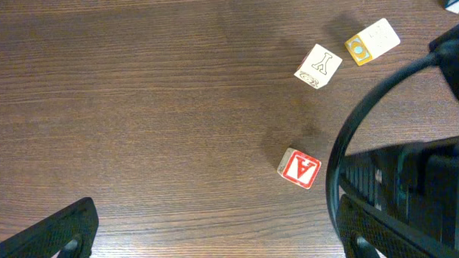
The lateral shift required before the jaws line up with the red-lettered wooden cube at (299, 166) is 7.9 cm to the right.
The axial distance from the jaws to the red-lettered wooden cube at (299, 166) is 12.6 cm.
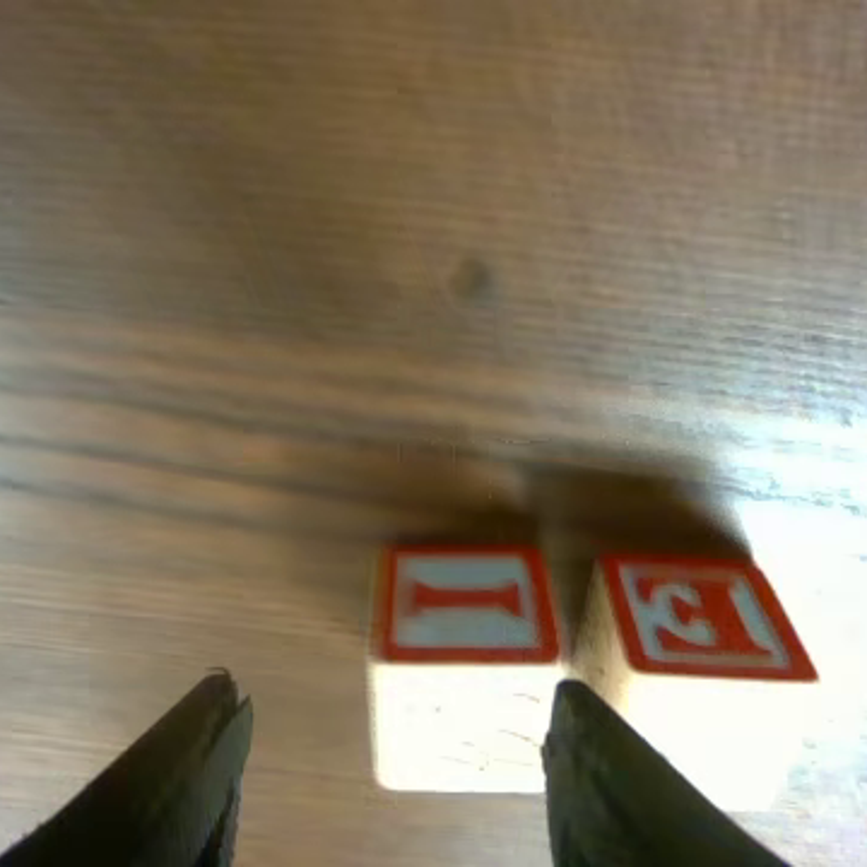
The lateral shift required before the jaws line up with the red-lettered wooden cube at (463, 627) is 1.2 cm to the right.
The axial distance from the jaws to the red-lettered wooden cube at (463, 627) is 2.9 cm.
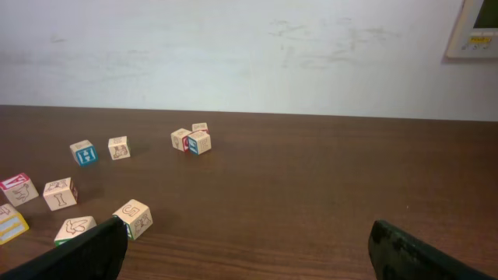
The lateral shift required before the jaws line up with the bird block at (18, 187) is 31.8 cm to the left.
The axial distance from the jaws to the bird block at (18, 187) is 21.3 cm.
